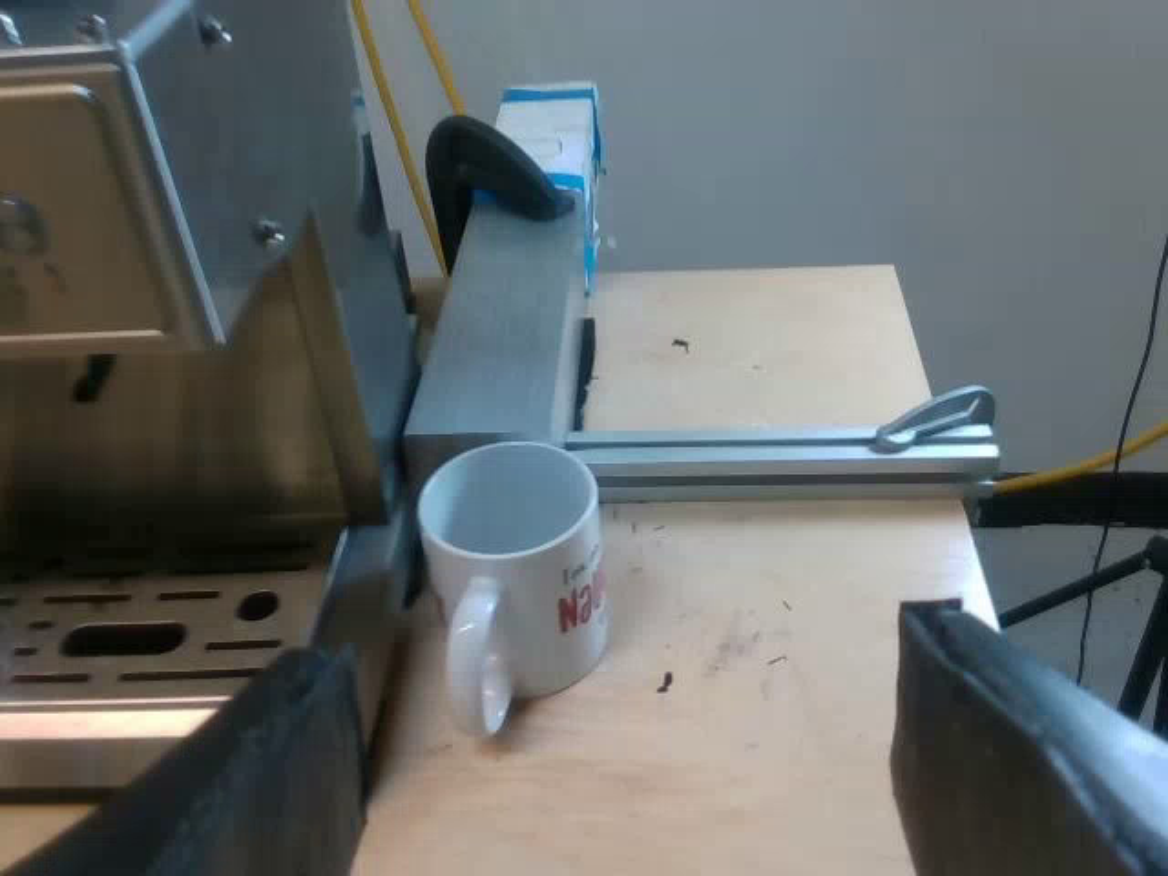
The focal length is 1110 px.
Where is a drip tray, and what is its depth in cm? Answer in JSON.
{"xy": [146, 639], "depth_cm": 51.0}
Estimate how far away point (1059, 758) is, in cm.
8.3
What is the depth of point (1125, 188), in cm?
142.3
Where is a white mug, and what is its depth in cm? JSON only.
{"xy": [521, 568], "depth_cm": 48.0}
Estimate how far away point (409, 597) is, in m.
0.592
